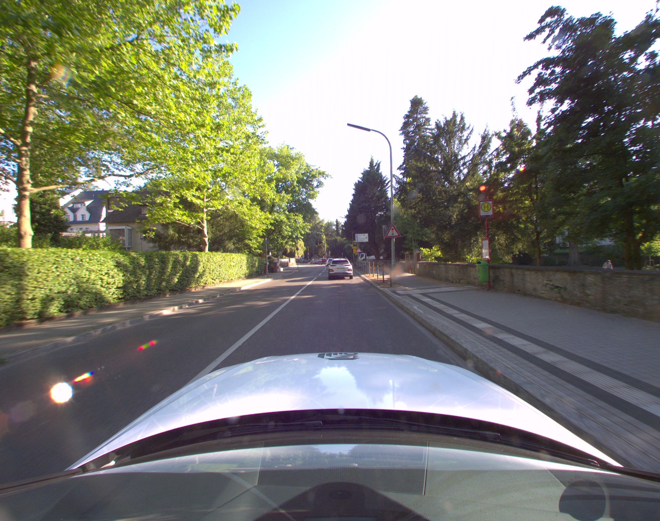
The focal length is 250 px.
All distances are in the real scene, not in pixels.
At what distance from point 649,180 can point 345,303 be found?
8280 millimetres

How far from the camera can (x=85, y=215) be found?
57.8 metres

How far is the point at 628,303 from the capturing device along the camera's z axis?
15.1ft

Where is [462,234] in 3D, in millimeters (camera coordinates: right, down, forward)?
(6229, -1198, 12036)

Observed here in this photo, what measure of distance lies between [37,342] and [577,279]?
37.5ft

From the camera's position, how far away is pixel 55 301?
6.63m

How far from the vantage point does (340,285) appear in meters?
13.6

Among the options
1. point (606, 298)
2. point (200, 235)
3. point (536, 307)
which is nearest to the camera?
point (606, 298)

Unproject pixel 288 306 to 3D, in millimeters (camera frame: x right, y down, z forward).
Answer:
(-1477, 1499, 7855)

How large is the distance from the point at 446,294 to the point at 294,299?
210 inches

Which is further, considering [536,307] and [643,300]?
[536,307]

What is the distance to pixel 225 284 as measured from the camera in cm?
1563

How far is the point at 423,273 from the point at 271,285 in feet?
31.8

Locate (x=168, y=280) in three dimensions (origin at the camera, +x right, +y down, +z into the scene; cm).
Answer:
(-739, 92, 1097)

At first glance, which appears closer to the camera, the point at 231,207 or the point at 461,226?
the point at 461,226

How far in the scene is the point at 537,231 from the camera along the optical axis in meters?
11.2

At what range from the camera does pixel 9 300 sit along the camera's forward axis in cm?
567

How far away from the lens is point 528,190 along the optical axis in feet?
34.8

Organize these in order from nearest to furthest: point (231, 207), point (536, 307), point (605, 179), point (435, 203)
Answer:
point (536, 307), point (605, 179), point (435, 203), point (231, 207)

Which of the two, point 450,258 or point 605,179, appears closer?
point 605,179

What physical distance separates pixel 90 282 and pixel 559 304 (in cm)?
1286

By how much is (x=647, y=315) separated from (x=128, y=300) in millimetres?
13784

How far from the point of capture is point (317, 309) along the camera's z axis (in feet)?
24.0
